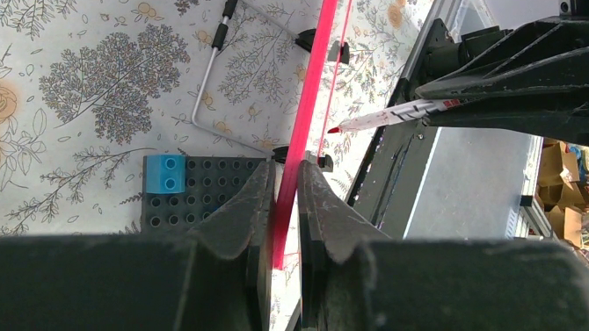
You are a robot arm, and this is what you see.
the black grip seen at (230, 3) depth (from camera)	39.9 centimeters
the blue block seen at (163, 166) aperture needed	3.4 centimeters
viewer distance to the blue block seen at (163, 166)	31.4 centimeters
